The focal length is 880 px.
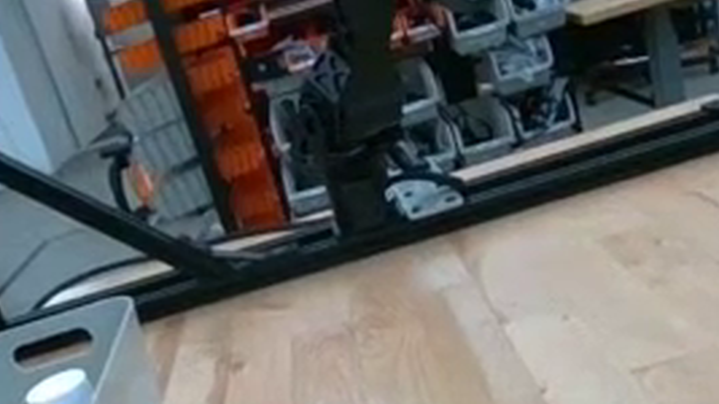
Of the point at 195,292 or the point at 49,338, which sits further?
the point at 195,292

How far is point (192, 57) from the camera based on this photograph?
9.782ft

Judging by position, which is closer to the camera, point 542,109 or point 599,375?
point 599,375

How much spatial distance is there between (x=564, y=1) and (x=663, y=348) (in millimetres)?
2336

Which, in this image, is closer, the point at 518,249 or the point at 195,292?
the point at 518,249

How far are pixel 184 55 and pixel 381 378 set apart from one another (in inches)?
100.28

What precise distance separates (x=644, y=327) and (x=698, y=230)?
0.490 feet

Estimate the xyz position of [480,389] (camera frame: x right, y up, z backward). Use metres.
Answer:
(0.069, -0.108, -0.498)

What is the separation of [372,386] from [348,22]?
0.931 ft

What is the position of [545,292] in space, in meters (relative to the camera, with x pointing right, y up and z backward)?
(0.126, -0.063, -0.605)

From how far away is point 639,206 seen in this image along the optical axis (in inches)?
27.93

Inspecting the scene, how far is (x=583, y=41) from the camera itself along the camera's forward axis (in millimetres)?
2803

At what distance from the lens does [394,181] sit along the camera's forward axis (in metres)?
0.82

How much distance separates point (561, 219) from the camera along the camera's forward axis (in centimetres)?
73.2

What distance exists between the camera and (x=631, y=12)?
112.73 inches

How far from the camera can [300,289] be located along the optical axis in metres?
0.74

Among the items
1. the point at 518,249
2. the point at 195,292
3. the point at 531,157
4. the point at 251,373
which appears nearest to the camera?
the point at 251,373

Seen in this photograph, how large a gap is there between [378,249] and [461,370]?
260mm

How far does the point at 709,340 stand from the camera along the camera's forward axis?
0.48 meters

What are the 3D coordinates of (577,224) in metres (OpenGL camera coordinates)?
(0.172, -0.020, -0.708)

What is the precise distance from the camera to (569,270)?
629mm

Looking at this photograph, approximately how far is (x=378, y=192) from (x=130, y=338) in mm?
318

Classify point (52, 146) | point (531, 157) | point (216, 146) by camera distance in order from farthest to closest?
point (52, 146) → point (216, 146) → point (531, 157)
